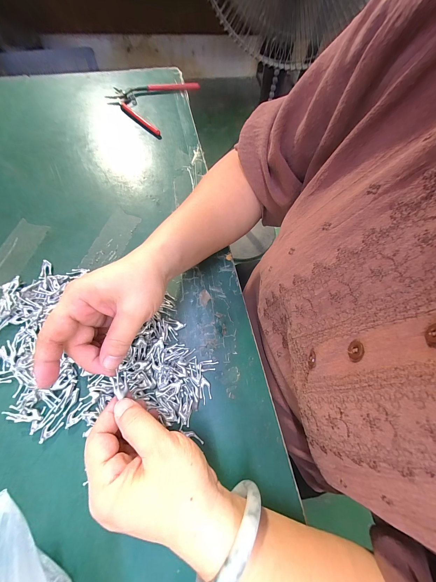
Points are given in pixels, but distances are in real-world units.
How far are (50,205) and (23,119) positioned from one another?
0.201 metres

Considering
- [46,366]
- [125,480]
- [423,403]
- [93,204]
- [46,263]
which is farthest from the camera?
[93,204]

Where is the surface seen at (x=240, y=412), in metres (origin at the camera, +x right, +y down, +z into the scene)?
(0.023, 0.128, 0.235)

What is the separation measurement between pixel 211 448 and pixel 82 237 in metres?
0.299

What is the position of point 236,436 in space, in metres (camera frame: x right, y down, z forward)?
(0.019, 0.148, 0.227)

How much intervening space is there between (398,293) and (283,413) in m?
0.221

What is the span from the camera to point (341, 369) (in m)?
0.162

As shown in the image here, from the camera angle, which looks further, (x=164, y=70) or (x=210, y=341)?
(x=164, y=70)

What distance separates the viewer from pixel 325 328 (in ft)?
0.579

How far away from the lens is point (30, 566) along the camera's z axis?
0.426ft

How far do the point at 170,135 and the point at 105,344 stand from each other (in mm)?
372

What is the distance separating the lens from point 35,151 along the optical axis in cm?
35.3

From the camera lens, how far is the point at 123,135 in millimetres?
376

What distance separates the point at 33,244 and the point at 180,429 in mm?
296

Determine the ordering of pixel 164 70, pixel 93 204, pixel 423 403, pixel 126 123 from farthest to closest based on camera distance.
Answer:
pixel 164 70, pixel 126 123, pixel 93 204, pixel 423 403

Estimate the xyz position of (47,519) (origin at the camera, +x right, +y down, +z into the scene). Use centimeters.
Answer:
(-15.0, 20.1, 19.7)

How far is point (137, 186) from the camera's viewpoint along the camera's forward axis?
0.342m

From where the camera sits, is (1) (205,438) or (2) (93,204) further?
(2) (93,204)

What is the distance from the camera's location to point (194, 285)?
11.20 inches

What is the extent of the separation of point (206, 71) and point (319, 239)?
2.078 metres

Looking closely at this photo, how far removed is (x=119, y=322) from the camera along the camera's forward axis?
7.09 inches

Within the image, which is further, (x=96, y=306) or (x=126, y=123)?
(x=126, y=123)

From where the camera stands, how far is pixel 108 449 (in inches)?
6.24
